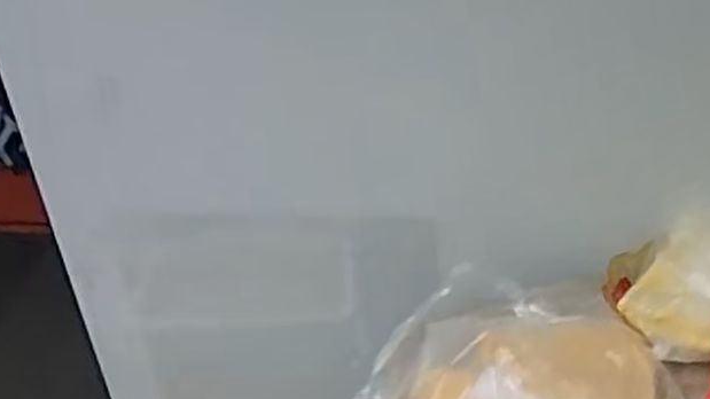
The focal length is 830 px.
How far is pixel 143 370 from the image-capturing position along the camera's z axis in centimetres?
135.0

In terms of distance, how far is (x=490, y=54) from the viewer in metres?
0.923

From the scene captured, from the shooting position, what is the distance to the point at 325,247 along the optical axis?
1232 mm

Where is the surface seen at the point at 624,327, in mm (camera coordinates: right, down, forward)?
(307, 144, 907)

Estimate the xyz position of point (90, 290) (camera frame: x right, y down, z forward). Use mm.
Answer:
(-367, 136, 1284)

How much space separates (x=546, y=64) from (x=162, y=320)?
70.3 cm

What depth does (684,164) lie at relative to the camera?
1141mm

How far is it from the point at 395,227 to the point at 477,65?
306 millimetres

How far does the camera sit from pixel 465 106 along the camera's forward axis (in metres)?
1.023

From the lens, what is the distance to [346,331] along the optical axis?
1313 millimetres

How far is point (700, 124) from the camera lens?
3.710 ft

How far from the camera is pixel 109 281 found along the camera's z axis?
1279 millimetres

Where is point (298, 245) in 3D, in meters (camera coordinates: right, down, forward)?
(-0.075, 0.069, 1.237)

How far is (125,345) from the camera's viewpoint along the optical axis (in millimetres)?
1332
